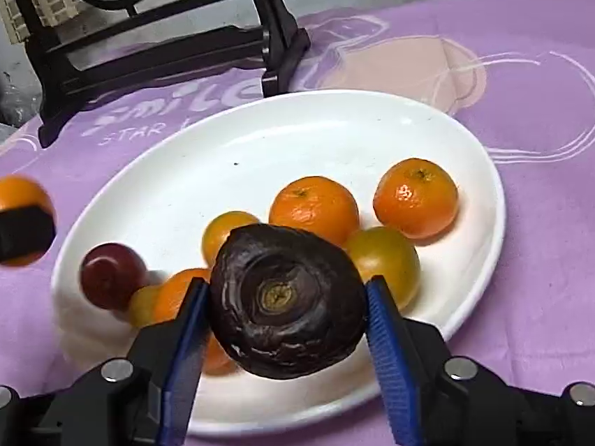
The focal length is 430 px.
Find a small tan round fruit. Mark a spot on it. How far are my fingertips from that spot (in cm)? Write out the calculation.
Where the fingertips would meet: pixel (295, 297), depth ≈ 12.9 cm
Small tan round fruit: pixel (380, 251), depth ≈ 16.9 cm
Forward = object depth - fingertip depth = 16.9 - 12.9 = 4.0 cm
Right of the fingertips ≈ 3.5 cm
Down from the fingertips ≈ -0.7 cm
Total distance = sqrt(forward^2 + right^2 + down^2) = sqrt(4.0^2 + 3.5^2 + (-0.7)^2) = 5.4 cm
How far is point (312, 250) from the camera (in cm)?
11.8
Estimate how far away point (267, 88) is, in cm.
41.0
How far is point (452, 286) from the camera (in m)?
0.175
